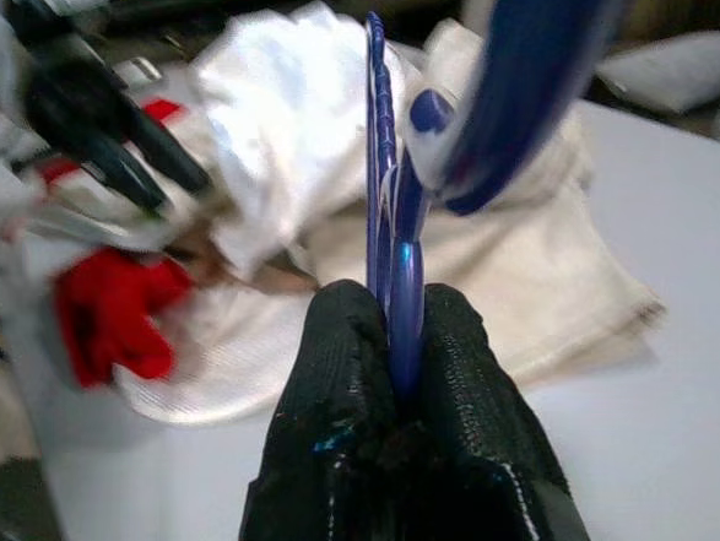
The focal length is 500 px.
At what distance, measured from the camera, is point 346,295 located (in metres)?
0.078

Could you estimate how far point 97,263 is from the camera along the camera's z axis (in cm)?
31.7

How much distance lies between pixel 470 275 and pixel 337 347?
0.317m

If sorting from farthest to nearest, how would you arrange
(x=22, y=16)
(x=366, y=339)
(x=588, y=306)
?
(x=588, y=306) > (x=22, y=16) > (x=366, y=339)

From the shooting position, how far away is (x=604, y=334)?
0.332m

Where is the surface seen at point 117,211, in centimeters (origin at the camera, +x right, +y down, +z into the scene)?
(-14.9, -3.6, 30.5)

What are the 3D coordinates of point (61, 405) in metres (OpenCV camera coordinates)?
(-0.185, 0.084, 0.308)

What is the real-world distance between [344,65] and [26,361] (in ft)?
0.967

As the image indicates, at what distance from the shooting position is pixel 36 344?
34.5 cm

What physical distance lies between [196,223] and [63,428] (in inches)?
5.80

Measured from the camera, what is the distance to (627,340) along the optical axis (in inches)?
13.13

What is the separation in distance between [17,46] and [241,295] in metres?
0.187

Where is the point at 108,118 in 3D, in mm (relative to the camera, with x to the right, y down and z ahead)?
(-140, -84, 278)

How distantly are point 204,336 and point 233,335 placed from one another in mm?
19

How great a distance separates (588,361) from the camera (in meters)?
0.321

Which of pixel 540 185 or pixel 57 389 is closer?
pixel 57 389

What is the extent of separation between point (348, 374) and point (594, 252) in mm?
384

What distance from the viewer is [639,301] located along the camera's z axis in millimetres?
353

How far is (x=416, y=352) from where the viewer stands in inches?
2.73

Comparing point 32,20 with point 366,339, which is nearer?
point 366,339

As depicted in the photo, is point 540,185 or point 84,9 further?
point 540,185

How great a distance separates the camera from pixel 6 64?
25.0cm

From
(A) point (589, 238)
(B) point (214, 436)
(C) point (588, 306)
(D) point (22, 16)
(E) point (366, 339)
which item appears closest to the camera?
(E) point (366, 339)
